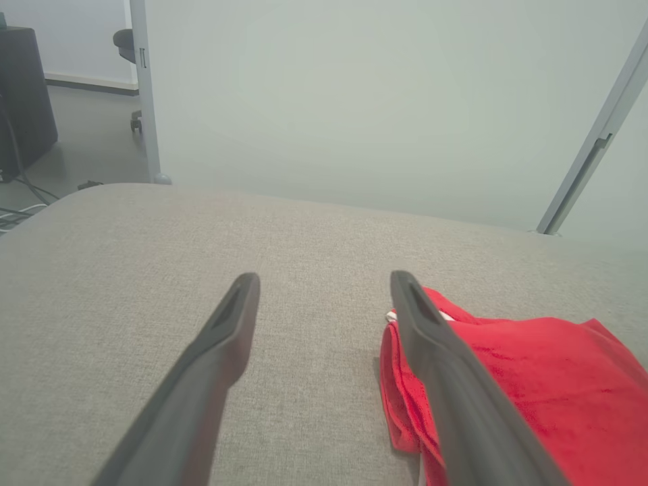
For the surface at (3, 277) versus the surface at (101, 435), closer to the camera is the surface at (101, 435).
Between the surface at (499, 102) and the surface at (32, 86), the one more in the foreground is the surface at (499, 102).
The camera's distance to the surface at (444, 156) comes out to 81.0 cm.
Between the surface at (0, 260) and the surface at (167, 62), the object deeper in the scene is the surface at (167, 62).
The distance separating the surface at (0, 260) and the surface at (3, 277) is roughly 3.5 cm.
